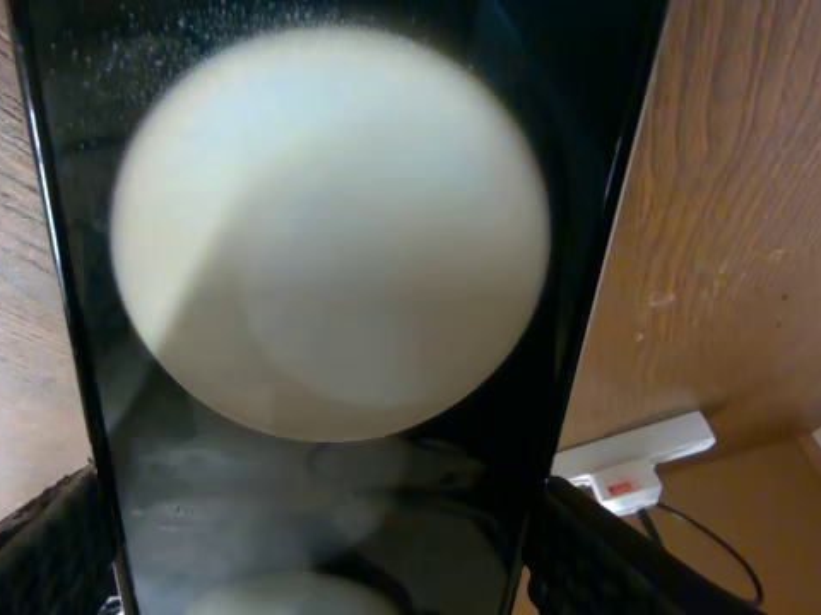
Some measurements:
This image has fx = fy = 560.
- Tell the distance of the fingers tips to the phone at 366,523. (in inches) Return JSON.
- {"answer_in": 0.3}
